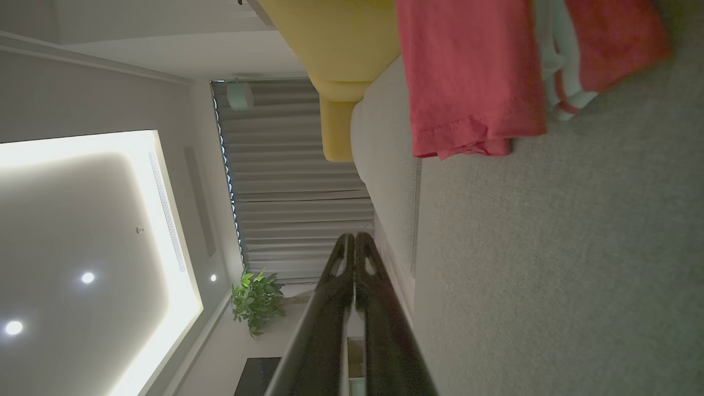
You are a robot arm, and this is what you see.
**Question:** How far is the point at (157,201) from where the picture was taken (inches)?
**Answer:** Approximately 109.9 in.

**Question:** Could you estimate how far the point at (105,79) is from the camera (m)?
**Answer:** Approximately 2.082 m.

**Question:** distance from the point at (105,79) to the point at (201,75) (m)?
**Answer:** Approximately 0.986 m.

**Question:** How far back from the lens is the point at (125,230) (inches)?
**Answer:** Approximately 94.0 in.

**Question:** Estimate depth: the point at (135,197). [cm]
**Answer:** Approximately 251.6 cm.

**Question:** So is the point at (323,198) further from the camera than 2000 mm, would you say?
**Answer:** Yep.

